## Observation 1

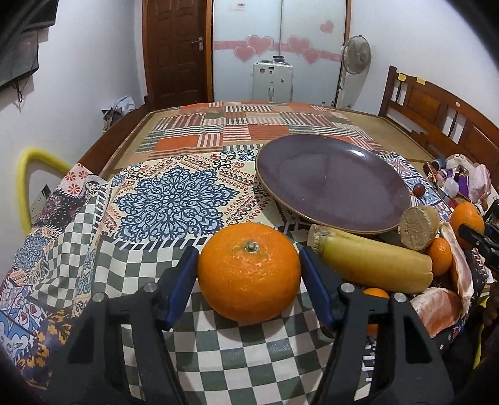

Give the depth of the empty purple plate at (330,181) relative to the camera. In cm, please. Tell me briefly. I'd say 21.2 cm.
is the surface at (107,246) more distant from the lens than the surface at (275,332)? yes
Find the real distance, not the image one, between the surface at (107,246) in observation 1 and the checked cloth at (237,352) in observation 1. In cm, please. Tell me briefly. approx 13.5 cm
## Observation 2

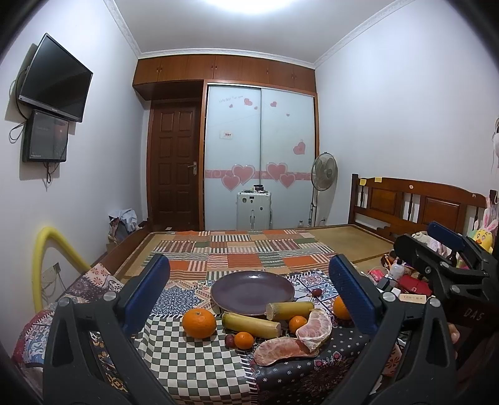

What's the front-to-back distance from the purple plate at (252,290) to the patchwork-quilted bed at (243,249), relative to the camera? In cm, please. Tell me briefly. That's about 74.4 cm.
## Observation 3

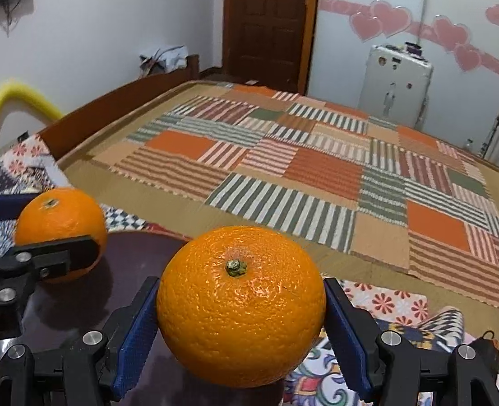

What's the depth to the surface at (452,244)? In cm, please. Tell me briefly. The depth is 49.7 cm.
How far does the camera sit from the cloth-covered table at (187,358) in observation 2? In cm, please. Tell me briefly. 21.9 cm.
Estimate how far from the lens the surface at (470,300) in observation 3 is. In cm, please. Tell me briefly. It's about 38.7 cm away.
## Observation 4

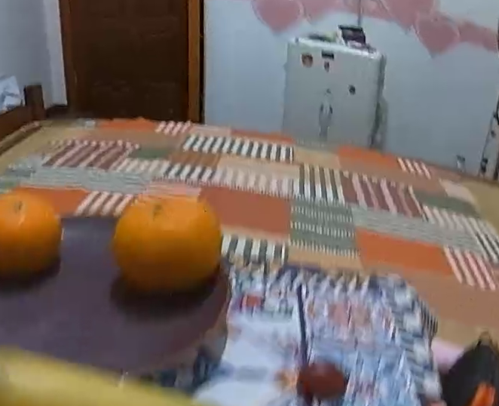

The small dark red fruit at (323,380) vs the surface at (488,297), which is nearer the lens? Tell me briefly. The small dark red fruit at (323,380) is nearer.
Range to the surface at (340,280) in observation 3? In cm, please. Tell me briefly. The depth is 42.2 cm.
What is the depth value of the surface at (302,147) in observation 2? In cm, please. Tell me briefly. Roughly 240.4 cm.
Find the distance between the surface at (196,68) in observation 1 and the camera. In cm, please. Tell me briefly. Looks like 197.6 cm.
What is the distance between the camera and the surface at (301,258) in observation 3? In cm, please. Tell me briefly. 10.0 cm from the camera.
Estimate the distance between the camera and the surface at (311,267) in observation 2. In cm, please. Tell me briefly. Depth: 93.1 cm.
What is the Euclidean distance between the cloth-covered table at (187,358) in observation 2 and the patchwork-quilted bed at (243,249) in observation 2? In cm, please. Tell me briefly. My estimate is 96.0 cm.
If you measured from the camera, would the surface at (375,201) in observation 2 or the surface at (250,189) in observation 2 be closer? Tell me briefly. It's the surface at (375,201) in observation 2.
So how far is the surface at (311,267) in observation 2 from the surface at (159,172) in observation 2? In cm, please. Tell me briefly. My estimate is 256.8 cm.
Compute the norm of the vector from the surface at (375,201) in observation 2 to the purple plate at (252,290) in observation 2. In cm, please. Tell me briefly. Straight line: 150.2 cm.
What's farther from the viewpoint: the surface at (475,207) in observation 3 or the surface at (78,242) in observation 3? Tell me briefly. The surface at (475,207) in observation 3, by depth.
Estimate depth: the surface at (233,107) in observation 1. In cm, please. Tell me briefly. Looks like 104.9 cm.
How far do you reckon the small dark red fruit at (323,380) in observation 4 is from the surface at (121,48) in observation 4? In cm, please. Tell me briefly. Looks like 274.3 cm.
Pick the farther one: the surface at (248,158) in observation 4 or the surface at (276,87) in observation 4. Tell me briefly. The surface at (276,87) in observation 4 lies farther out.
